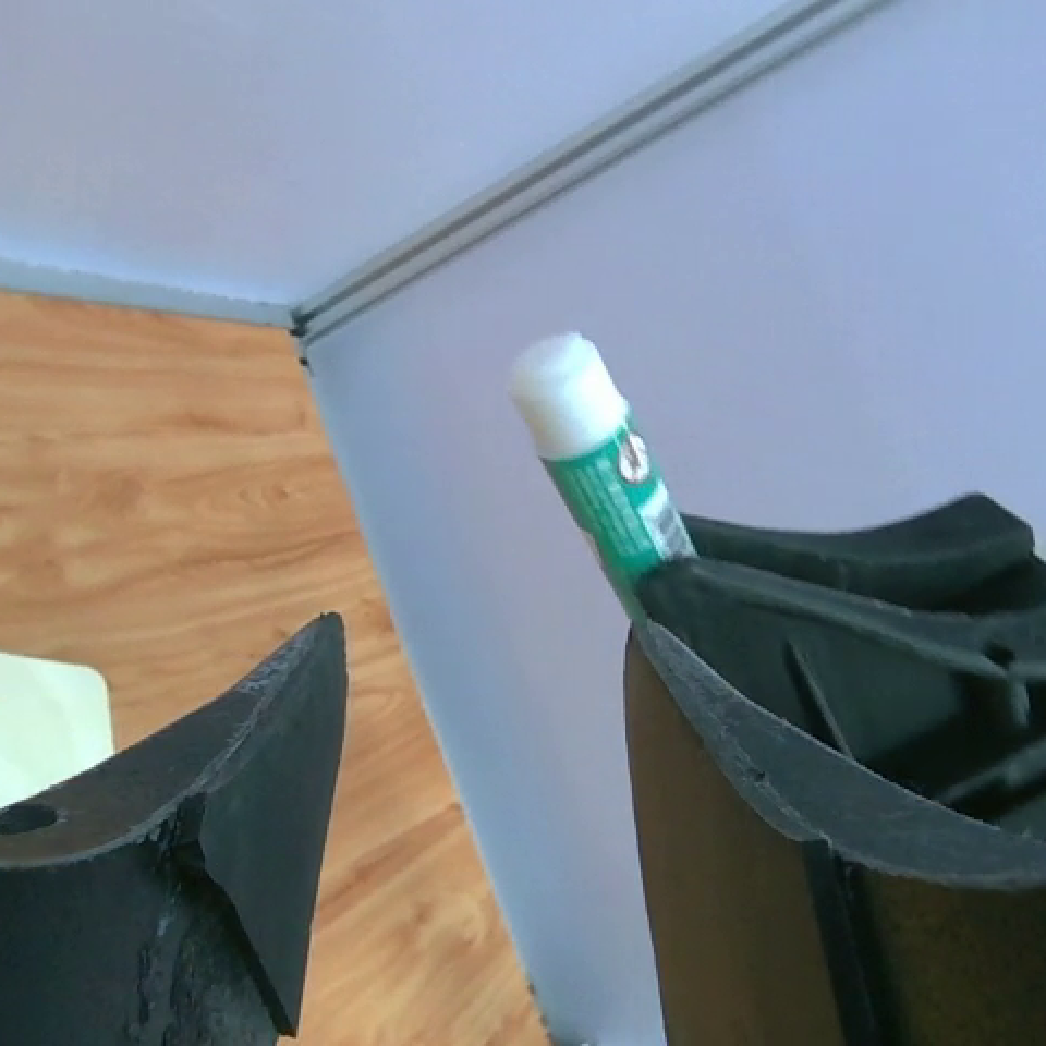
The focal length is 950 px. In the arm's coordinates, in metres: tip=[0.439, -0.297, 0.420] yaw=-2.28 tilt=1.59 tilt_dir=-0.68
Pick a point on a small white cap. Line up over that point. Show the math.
Small white cap: pixel (569, 404)
Where the gripper would land: left of the picture
Gap right in the picture ≈ -0.003 m
Gap up in the picture ≈ 0.041 m
Picture right, in the arm's axes = (cos(yaw), sin(yaw)) = (cos(-2.28), sin(-2.28)) = (-0.651, -0.759)
Picture up, in the arm's axes = (-sin(yaw), cos(yaw)) = (0.759, -0.651)
Move = gap right · picture right + gap up · picture up = -0.003 · (-0.651, -0.759) + 0.041 · (0.759, -0.651) = (0.033, -0.024) m
New position = tip + move = (0.439, -0.297) + (0.033, -0.024) = (0.472, -0.321) m
Length of the move = √(0.033² + (-0.024)²) = 0.041 m
Lined up already (within 0.02 m)? 0.041 ≥ 0.02, so no
